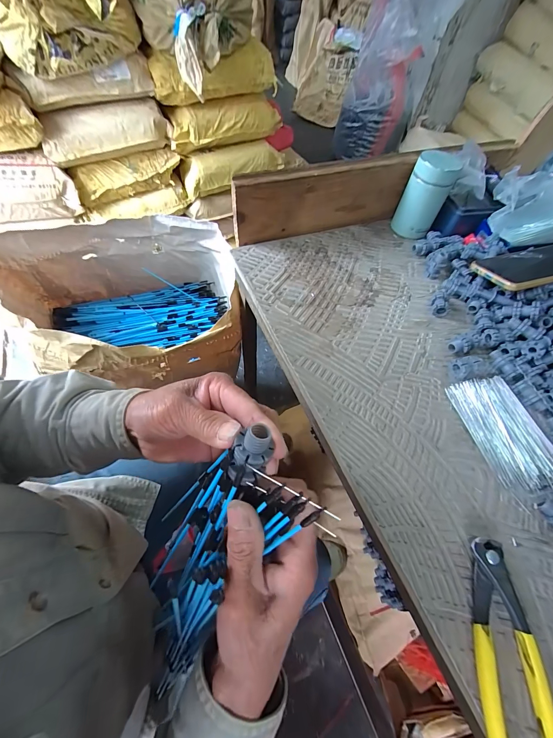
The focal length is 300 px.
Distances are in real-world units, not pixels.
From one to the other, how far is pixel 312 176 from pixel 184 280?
0.43 metres

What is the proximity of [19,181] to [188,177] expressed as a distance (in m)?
0.54

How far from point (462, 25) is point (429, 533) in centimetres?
244.6

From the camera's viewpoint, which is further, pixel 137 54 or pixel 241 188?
pixel 137 54

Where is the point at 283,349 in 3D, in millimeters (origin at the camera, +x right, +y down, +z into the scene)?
(9, -24, 375)

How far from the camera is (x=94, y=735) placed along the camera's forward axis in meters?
0.24

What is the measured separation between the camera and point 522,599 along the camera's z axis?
0.836 ft

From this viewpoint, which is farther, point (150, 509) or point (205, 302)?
point (205, 302)

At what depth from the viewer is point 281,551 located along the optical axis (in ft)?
0.61

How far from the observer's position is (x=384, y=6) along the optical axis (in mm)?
1596

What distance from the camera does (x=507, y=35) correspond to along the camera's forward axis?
1.56m

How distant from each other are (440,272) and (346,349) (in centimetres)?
22.2

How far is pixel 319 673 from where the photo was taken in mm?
748

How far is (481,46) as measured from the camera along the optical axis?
164.7 cm

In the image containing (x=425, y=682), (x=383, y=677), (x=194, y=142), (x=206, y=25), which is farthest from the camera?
(x=194, y=142)

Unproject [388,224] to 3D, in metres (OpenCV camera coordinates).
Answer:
(0.201, -0.259, 0.542)

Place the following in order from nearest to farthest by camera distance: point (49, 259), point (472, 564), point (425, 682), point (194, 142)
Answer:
point (472, 564), point (49, 259), point (425, 682), point (194, 142)

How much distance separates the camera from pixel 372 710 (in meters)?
0.65

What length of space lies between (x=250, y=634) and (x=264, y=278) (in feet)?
1.28

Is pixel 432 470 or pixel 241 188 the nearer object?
pixel 432 470

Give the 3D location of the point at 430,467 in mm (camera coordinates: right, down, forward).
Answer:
(158, 100, 309)

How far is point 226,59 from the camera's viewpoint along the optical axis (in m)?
0.98

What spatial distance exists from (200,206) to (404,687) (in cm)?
169.1
